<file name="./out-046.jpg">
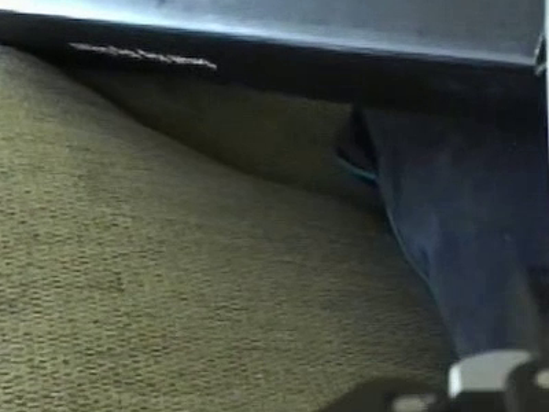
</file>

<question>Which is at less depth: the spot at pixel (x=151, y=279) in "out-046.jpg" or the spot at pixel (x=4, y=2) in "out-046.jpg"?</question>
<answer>the spot at pixel (x=151, y=279) in "out-046.jpg"</answer>
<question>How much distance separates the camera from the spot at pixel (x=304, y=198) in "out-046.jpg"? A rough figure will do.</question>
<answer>0.48 m</answer>
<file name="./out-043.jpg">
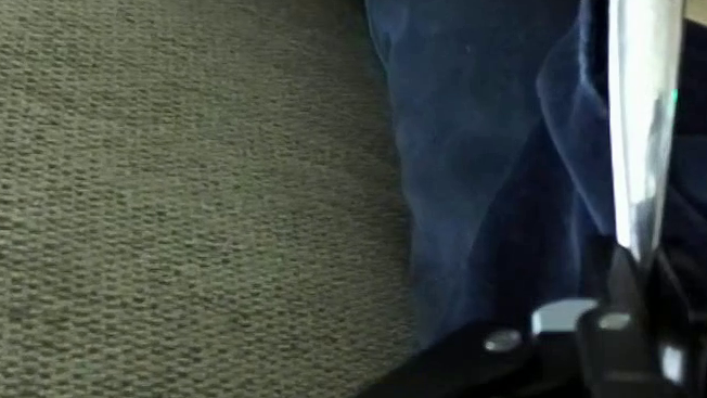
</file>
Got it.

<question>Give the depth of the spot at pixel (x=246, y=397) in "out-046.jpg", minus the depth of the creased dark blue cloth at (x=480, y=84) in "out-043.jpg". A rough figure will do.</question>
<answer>0.08 m</answer>
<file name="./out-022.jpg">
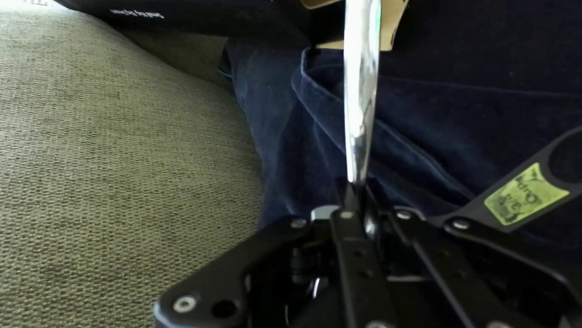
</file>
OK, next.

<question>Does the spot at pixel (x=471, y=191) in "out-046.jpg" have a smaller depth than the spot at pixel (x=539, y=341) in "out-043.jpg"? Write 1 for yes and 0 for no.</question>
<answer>0</answer>
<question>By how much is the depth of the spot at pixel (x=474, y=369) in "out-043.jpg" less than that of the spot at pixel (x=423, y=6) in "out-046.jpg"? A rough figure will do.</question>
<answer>0.17 m</answer>
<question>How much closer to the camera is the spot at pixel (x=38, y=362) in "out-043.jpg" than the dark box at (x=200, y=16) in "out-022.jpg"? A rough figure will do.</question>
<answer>0.09 m</answer>
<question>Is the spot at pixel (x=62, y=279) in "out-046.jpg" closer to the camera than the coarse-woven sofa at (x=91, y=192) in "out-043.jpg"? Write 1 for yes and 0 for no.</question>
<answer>0</answer>
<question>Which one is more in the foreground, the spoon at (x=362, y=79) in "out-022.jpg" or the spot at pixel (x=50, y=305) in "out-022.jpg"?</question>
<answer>the spoon at (x=362, y=79) in "out-022.jpg"</answer>
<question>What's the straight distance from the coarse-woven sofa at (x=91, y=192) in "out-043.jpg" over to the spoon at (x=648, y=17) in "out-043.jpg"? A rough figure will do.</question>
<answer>0.17 m</answer>
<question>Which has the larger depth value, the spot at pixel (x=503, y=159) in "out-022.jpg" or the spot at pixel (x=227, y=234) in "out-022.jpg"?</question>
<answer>the spot at pixel (x=227, y=234) in "out-022.jpg"</answer>
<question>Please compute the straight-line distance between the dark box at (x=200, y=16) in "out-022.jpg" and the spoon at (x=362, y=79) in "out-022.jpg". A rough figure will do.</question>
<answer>0.21 m</answer>
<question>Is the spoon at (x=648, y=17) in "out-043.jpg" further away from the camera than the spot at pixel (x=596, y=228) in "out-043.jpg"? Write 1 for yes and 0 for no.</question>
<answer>0</answer>
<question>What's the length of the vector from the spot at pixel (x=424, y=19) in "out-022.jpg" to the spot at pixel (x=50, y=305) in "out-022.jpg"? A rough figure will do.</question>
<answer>0.28 m</answer>
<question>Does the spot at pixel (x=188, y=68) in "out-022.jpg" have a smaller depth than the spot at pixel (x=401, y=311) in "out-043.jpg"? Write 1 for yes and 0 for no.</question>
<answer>0</answer>
